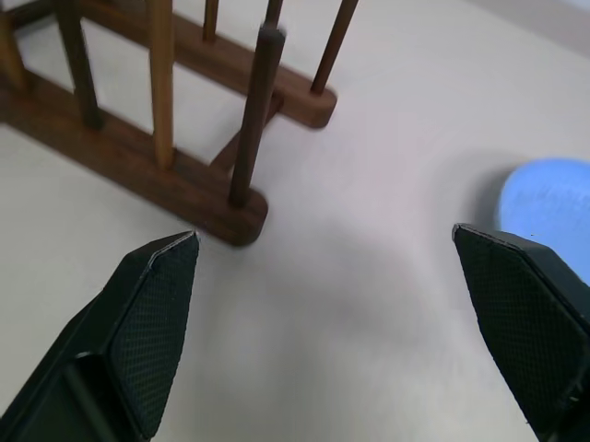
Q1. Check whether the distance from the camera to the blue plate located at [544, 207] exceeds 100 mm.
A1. Yep.

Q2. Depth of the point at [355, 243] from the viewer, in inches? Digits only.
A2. 7.5

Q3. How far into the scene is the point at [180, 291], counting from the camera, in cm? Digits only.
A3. 8.7

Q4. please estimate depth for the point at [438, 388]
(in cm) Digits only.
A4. 15.6

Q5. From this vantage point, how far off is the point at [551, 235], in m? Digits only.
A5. 0.220

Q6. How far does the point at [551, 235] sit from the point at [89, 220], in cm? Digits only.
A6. 25.6

